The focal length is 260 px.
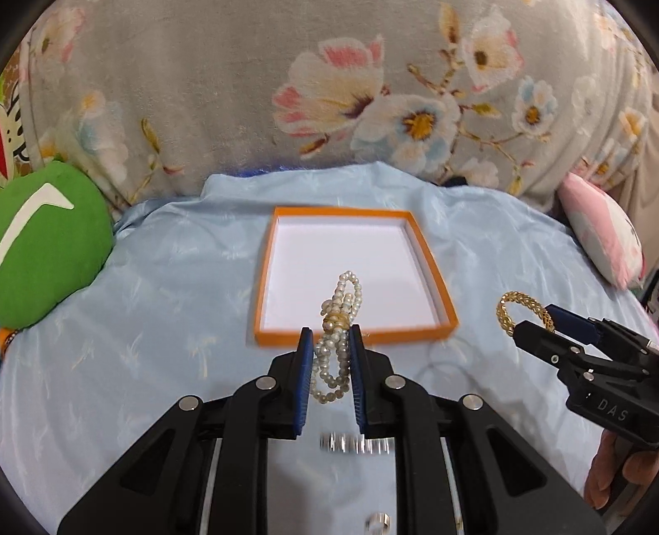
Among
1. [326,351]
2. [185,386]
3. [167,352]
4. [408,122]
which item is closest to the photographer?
[326,351]

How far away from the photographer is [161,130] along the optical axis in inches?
12.12

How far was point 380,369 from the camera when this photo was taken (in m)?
0.085

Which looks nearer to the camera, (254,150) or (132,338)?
(132,338)

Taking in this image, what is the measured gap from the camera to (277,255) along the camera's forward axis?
0.341 metres

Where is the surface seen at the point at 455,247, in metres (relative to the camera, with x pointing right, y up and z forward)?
(0.194, 0.030, 0.362)

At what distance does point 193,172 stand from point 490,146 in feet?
2.014

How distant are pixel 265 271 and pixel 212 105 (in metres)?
0.279

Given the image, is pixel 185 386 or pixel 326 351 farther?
pixel 185 386

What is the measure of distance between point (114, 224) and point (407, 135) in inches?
23.36

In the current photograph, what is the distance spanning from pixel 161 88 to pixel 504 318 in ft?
1.642

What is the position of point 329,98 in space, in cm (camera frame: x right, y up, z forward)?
(0.0, 26.8, 34.3)

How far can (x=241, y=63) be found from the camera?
26.8 cm

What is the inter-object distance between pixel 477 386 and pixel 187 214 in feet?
1.538

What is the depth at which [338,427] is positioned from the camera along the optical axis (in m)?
0.182

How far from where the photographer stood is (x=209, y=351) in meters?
0.228

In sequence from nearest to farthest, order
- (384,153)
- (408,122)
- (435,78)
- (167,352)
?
(167,352) → (435,78) → (408,122) → (384,153)

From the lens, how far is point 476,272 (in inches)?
13.30

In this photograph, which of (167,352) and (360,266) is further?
(360,266)

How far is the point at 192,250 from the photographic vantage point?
33.7 centimetres

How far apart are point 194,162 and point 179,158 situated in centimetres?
3.1

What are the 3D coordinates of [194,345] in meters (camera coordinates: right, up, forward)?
(-0.140, -0.081, 0.230)

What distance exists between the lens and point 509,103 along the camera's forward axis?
351 millimetres
